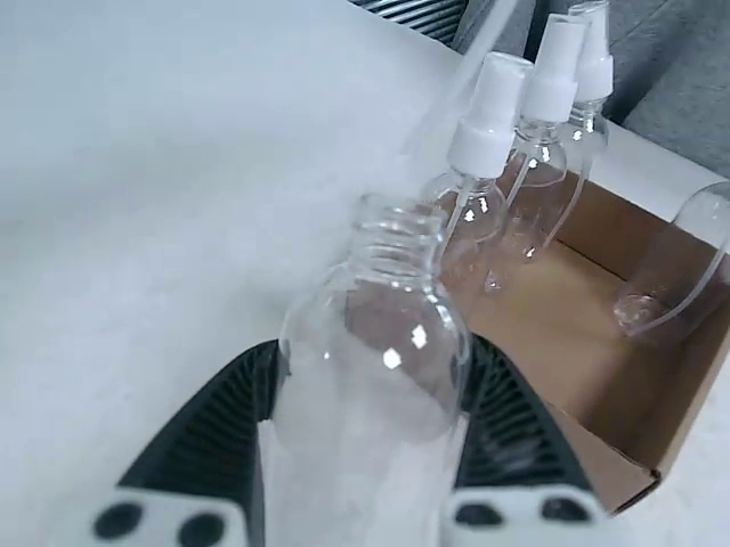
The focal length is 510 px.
What's the z-distance of the spot at <32, 161> from the camera?
Options: 14 inches | 8 inches | 5 inches

14 inches

Hey, which is nearer the camera, the spot at <480, 414> or the spot at <46, 98>?
Options: the spot at <480, 414> | the spot at <46, 98>

the spot at <480, 414>

Give me the range from the camera to the spot at <684, 194>.
Options: 17 inches | 12 inches

17 inches

is the spot at <688, 45> nearer to camera compared to the spot at <603, 430>
Options: Yes | No

No

Distance between the spot at <46, 98> and the spot at <684, 194> please
Options: 12 inches | 7 inches | 21 inches

21 inches

Camera-to-spot at <712, 128> range?
Options: 29 inches | 17 inches

17 inches

What is the direct line distance between the spot at <688, 45> and the spot at <712, 128>?
Options: 2 inches | 3 inches

3 inches

